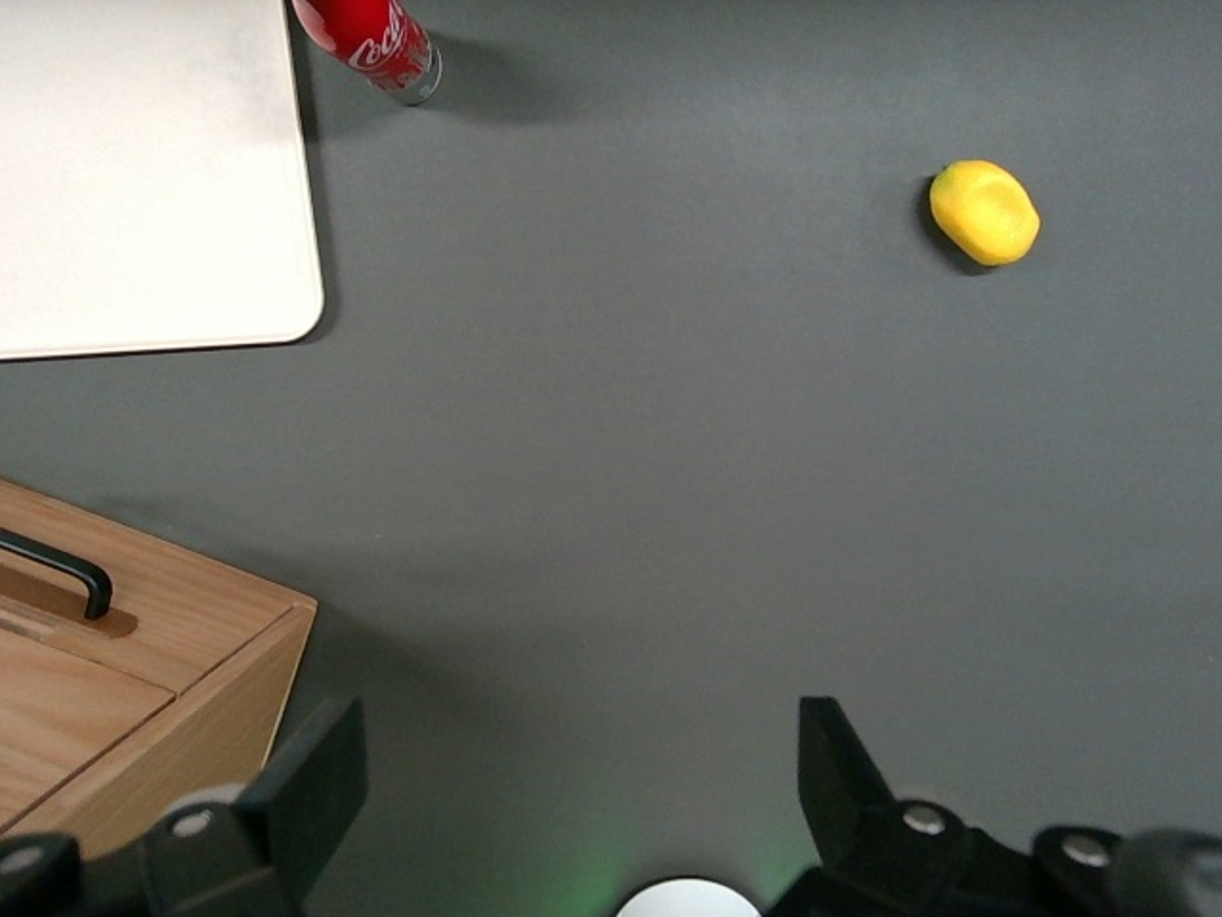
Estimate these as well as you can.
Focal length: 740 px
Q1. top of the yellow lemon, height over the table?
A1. 1.8 inches

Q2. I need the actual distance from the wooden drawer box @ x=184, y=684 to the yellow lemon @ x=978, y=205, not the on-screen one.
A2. 23.2 inches

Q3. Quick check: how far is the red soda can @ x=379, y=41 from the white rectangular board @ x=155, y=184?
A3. 9.2 inches

